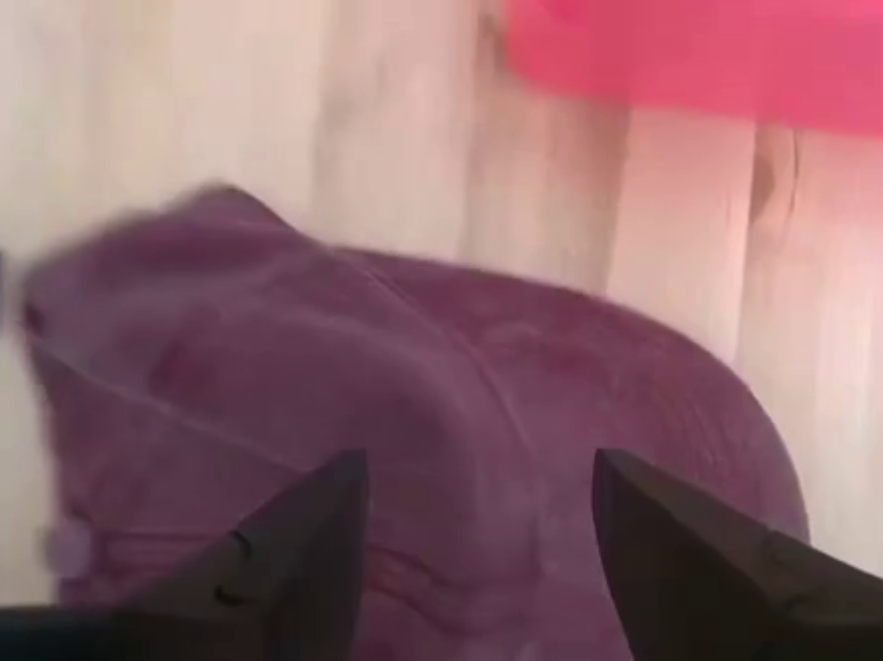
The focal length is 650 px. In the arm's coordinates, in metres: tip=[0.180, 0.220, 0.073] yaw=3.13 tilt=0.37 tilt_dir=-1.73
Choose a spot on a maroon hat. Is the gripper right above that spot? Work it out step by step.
Maroon hat: pixel (431, 419)
Spot straight below the gripper: (455, 435)
Gap right in the image ~ -0.006 m
Gap up in the image ~ 0.005 m
Image right, in the arm's axes = (cos(yaw), sin(yaw)) = (cos(3.13), sin(3.13)) = (-1.000, 0.012)
Image up, in the arm's axes = (-sin(yaw), cos(yaw)) = (-0.012, -1.000)
Move = gap right * image right + gap up * image up = -0.006 * (-1.000, 0.012) + 0.005 * (-0.012, -1.000) = (0.006, -0.005) m
Goal = tip + move = (0.180, 0.220) + (0.006, -0.005) = (0.186, 0.215) m
Distance to move = sqrt(0.006**2 + (-0.005)**2) = 0.008 m
Lined up (within 0.02 m)? 0.008 < 0.02, so yes
